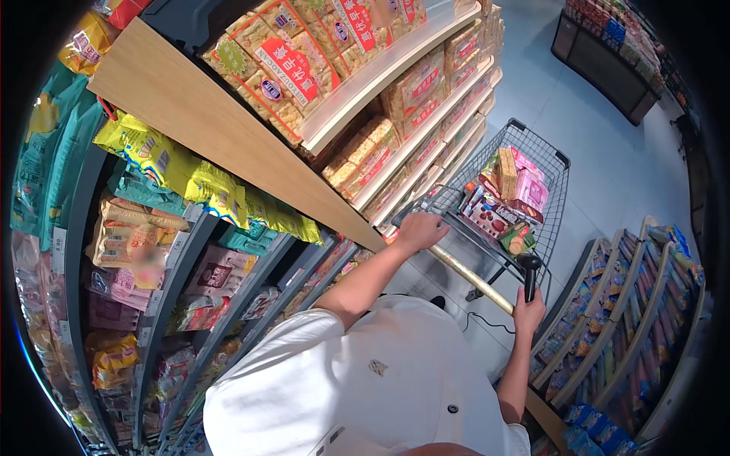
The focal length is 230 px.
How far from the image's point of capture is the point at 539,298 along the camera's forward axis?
43.8 cm

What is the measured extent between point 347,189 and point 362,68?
32.0 centimetres

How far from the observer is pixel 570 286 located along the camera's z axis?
102.4 centimetres

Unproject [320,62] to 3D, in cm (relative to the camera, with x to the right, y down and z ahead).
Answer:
(-6.7, -26.7, 27.6)

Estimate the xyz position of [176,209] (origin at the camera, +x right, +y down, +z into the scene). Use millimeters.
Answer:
(-341, -53, 321)

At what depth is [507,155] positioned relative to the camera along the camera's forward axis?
834mm

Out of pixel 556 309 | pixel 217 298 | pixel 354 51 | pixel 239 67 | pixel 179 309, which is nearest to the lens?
pixel 239 67

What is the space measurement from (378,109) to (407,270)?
111.3cm

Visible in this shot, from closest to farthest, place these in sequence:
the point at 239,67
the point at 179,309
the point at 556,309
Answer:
the point at 239,67 → the point at 179,309 → the point at 556,309

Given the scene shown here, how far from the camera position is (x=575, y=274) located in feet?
3.41

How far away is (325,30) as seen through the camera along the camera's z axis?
242 mm

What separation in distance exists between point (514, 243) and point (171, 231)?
1.04 meters

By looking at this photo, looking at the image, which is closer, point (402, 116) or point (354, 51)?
point (354, 51)

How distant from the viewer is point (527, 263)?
0.49 m

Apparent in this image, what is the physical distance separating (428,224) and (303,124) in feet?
1.18

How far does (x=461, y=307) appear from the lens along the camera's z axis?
1329mm

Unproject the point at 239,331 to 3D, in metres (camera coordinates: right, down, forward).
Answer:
(-0.601, 0.449, 0.943)

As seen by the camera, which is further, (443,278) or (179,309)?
(443,278)

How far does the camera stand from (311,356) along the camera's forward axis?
0.729 feet

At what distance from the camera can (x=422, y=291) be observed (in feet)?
4.66

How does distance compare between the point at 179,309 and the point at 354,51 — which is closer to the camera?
the point at 354,51

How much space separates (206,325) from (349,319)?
55.3cm

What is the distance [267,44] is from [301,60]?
0.06m
